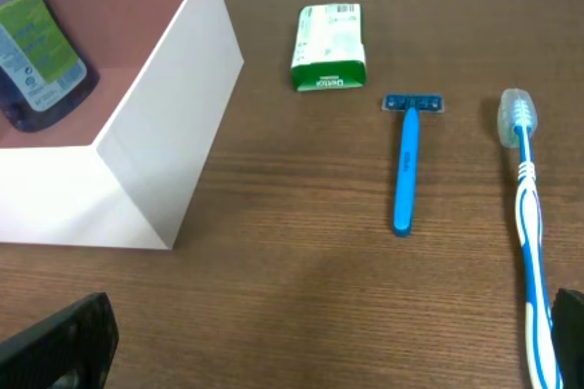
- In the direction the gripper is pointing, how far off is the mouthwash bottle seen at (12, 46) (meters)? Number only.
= 0.243
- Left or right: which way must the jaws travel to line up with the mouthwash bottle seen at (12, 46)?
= left
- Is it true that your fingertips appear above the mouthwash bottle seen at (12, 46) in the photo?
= no
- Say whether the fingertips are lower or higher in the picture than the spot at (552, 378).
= higher
